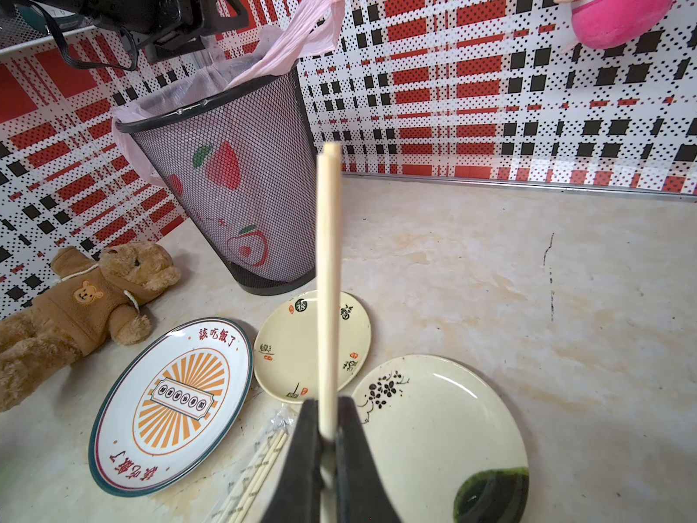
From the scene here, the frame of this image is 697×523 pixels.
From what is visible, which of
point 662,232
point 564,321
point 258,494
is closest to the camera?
point 258,494

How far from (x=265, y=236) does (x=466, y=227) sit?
1.047 feet

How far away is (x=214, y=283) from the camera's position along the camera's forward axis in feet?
1.695

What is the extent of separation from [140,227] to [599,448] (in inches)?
34.06

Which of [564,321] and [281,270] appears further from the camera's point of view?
[281,270]

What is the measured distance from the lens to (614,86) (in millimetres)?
426

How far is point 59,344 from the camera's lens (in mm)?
390

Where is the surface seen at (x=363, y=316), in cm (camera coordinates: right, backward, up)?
(1.7, -38.1, -6.5)

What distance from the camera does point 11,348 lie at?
1.143ft

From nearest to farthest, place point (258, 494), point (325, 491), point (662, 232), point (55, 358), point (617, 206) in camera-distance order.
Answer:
point (325, 491), point (258, 494), point (55, 358), point (662, 232), point (617, 206)

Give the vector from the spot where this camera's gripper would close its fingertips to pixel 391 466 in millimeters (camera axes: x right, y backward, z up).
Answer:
(45, -176, -123)

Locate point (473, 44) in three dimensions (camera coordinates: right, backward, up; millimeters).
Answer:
(195, -474, 319)

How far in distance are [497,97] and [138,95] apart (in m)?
0.740

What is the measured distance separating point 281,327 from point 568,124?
0.521 m

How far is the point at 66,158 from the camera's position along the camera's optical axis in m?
0.536

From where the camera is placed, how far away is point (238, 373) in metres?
0.356

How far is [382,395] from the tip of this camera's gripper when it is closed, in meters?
0.240

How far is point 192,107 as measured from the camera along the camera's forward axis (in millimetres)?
263

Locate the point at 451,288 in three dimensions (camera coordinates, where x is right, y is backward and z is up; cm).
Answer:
(13.6, -40.8, -3.3)

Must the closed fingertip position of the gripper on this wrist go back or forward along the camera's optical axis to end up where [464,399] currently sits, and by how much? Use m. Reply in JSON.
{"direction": "forward", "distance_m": 0.200}

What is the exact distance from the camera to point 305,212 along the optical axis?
0.419 metres

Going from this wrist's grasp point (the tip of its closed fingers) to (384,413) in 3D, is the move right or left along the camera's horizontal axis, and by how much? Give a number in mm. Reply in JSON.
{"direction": "right", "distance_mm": 42}

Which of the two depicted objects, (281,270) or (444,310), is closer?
(444,310)

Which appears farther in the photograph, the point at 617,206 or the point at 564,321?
the point at 617,206

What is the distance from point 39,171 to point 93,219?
119mm

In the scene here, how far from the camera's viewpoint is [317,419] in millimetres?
87

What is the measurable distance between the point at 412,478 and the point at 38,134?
78.1 cm
